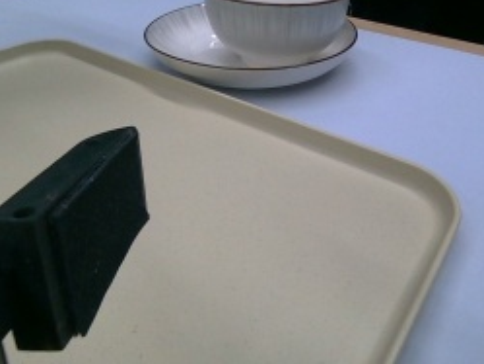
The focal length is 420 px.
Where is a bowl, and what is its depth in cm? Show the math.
Pixel: (275, 6)
Opposite edges: (208, 17), (345, 17)
Apparent span = 345 - 208 = 137 px
Physical span: about 10.0 cm
Depth = focal length * physical span / apparent span = 420 * 10.0 / 137 = 30.7 cm
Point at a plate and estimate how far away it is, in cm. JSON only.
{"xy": [181, 37], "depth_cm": 38.9}
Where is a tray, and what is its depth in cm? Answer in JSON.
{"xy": [278, 271], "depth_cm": 18.2}
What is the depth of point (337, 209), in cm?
21.4
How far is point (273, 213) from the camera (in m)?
0.21
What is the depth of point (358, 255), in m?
0.19
